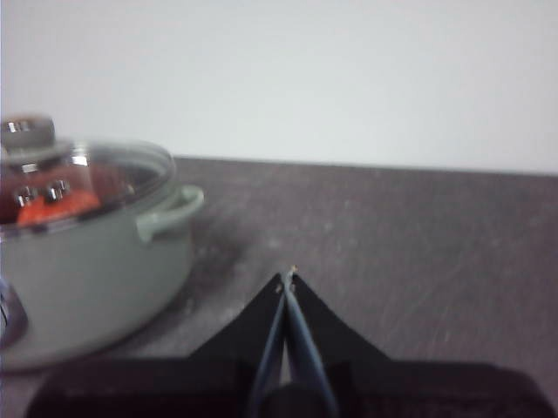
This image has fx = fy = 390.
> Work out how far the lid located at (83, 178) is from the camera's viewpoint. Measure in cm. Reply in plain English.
42.1 centimeters, roughly.
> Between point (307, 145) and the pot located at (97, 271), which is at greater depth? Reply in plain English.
point (307, 145)
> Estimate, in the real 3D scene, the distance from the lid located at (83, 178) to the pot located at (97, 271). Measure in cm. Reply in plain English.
15.9 centimeters or so.
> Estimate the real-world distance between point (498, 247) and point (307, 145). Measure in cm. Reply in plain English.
The distance is about 43.2 centimeters.
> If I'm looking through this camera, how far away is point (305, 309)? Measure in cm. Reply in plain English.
The camera is 10.2 centimeters from point (305, 309).
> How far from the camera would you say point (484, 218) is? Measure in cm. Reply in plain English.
The camera is 55.7 centimeters from point (484, 218).
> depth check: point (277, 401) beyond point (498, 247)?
No.
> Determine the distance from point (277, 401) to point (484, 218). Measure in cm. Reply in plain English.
Looks like 55.2 centimeters.
